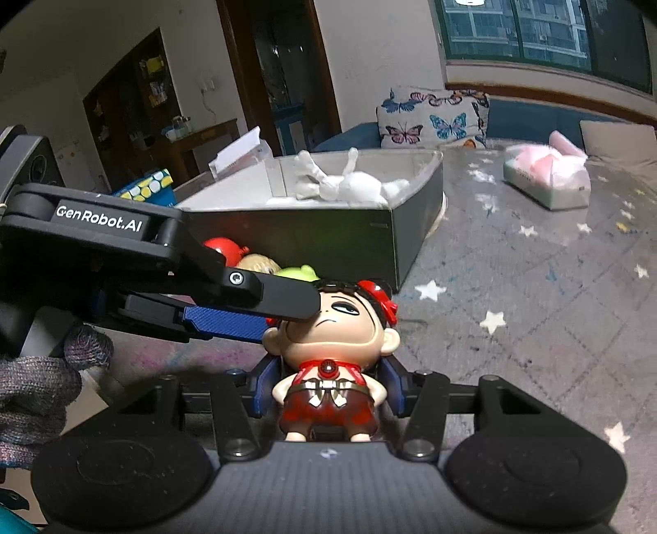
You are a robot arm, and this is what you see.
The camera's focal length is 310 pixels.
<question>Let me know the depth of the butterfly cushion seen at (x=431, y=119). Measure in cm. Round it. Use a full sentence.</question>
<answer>Seen from the camera, the butterfly cushion seen at (x=431, y=119) lies at a depth of 144 centimeters.</answer>
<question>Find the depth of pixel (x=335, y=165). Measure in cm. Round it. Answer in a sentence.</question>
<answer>The distance from the camera to pixel (x=335, y=165) comes out to 40 centimeters.</answer>
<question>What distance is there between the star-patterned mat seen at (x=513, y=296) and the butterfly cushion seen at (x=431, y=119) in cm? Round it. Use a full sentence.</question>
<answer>The butterfly cushion seen at (x=431, y=119) lies at a distance from the star-patterned mat seen at (x=513, y=296) of about 159 centimeters.</answer>
